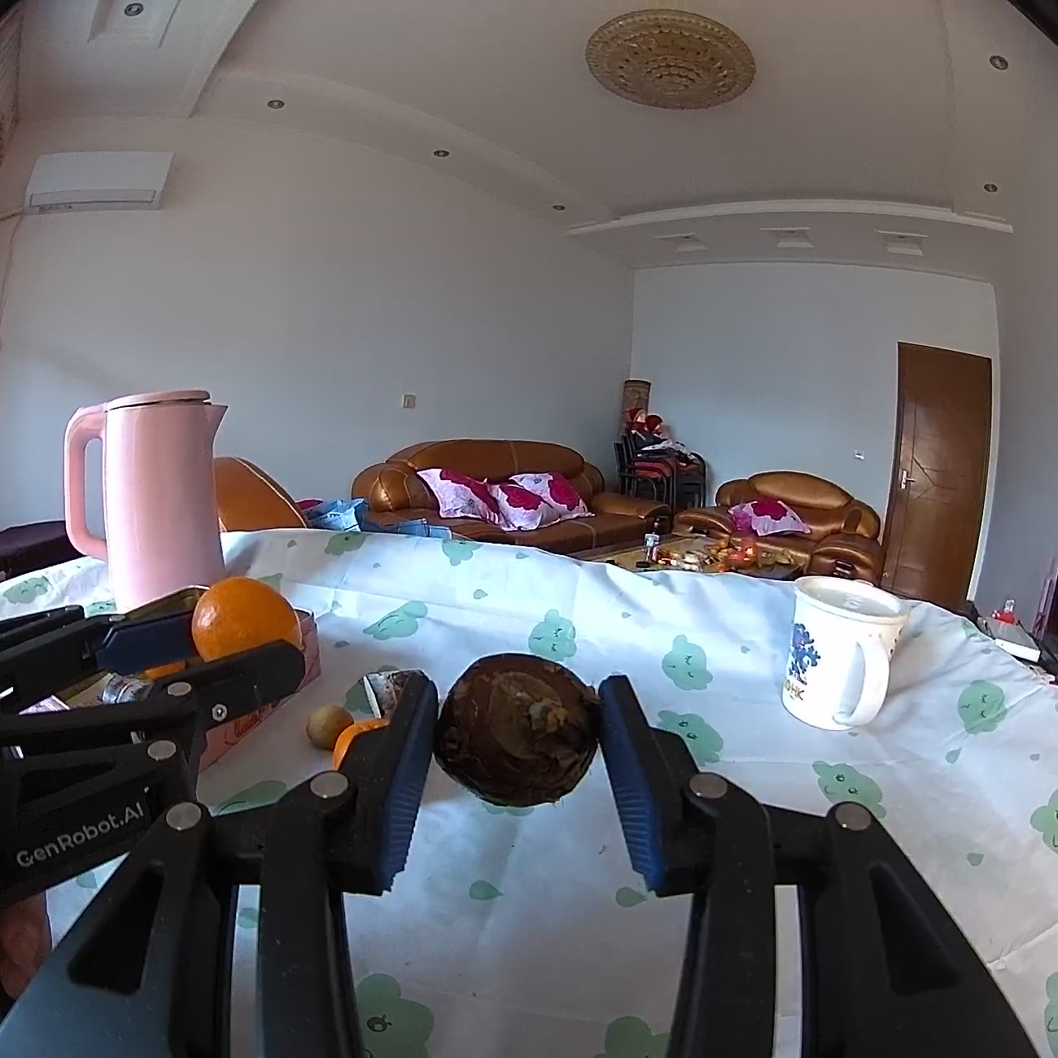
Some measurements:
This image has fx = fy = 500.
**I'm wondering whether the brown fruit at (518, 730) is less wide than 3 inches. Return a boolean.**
true

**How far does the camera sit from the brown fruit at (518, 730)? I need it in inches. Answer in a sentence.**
The brown fruit at (518, 730) is at a depth of 4.2 inches.

